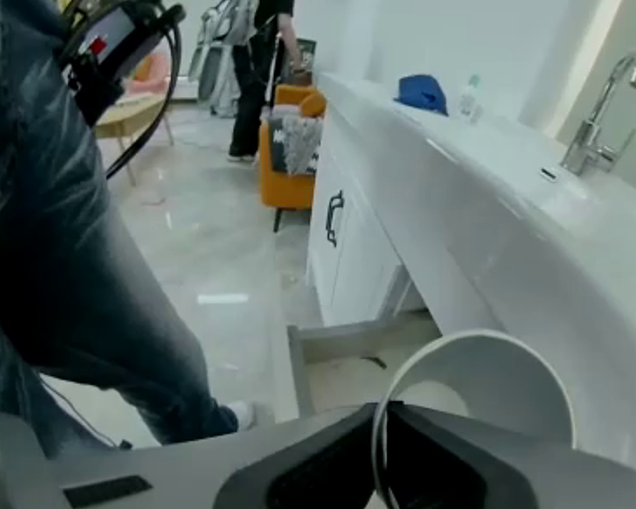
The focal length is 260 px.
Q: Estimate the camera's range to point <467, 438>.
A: 5.8 centimeters
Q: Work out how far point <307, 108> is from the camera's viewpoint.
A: 203.4 centimeters
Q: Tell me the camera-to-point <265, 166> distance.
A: 122.5 centimeters
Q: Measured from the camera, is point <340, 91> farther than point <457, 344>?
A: Yes
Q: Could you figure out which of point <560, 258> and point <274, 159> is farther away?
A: Point <274, 159>
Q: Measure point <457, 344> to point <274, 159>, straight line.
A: 122.1 centimeters
